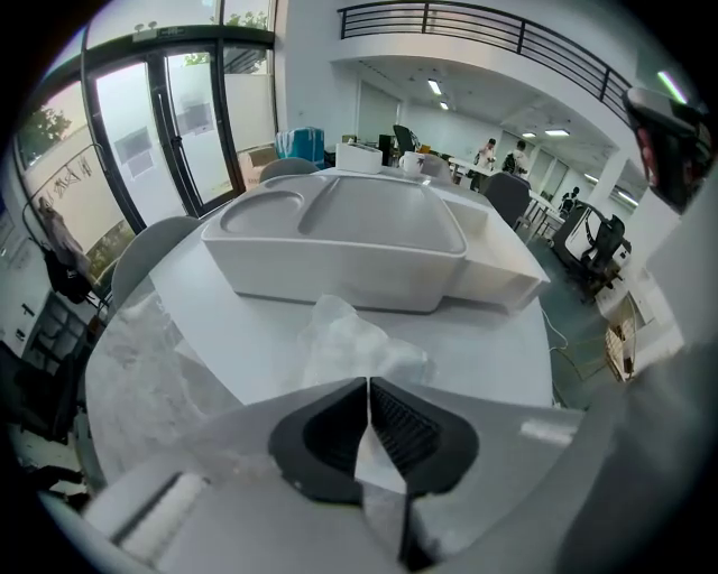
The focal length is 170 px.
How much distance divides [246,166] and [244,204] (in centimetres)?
270.0

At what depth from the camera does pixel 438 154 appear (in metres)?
4.912

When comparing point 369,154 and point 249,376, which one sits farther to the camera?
point 369,154

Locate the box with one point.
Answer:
(338, 241)

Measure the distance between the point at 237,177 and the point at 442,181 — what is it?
9.398 feet

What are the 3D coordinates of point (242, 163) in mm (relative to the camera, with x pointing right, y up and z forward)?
(-1699, 1814, 1713)

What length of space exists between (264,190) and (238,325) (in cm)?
17.5

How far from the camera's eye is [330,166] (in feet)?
8.229

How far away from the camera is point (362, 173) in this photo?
1.779 feet

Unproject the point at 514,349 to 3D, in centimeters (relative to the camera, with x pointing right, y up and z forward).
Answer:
(20.3, -7.7, 17.9)

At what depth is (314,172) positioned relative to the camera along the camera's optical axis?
0.648m

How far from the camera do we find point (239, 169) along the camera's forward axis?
182.9cm

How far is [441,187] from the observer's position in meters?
0.525

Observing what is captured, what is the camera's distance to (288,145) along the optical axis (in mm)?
1491

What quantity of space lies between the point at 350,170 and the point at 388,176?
0.472 ft

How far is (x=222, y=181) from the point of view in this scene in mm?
1752
